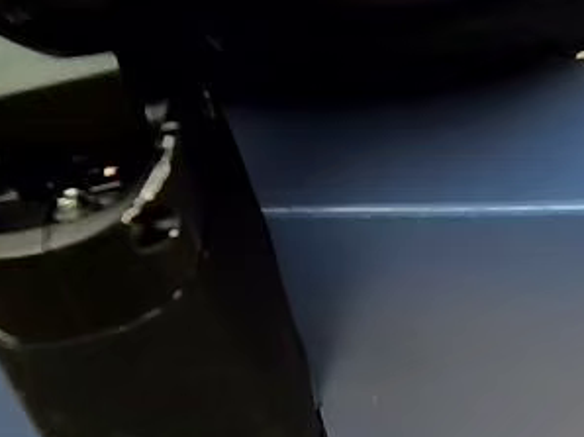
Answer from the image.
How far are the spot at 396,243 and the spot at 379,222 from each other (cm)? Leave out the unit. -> 0.5
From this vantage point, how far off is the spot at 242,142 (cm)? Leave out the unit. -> 8.6
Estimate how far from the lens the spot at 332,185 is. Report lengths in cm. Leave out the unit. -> 8.1
